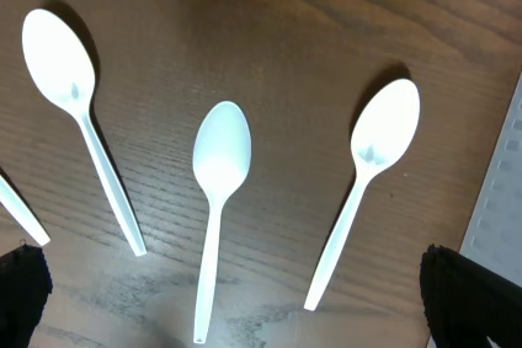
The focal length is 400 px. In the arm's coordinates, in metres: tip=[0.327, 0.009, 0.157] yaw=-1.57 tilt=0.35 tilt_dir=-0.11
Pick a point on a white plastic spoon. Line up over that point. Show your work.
White plastic spoon: at (222, 146)
Going straight down, the gripper lands at: (217, 153)
Error right in the image ≈ 0.002 m
Error up in the image ≈ 0.004 m
Image right, in the arm's axes = (cos(yaw), sin(yaw)) = (cos(-1.57), sin(-1.57)) = (0.001, -1.000)
Image up, in the arm's axes = (-sin(yaw), cos(yaw)) = (1.000, 0.001)
Move = error right × image right + error up × image up = 0.002 × (0.001, -1.000) + 0.004 × (1.000, 0.001) = (0.004, -0.002) m
Goal = tip + move = (0.327, 0.009) + (0.004, -0.002) = (0.331, 0.007) m
Length of the move = √(0.004² + (-0.002)²) = 0.004 m
Lined up already (within 0.02 m)? 0.004 < 0.02, so yes
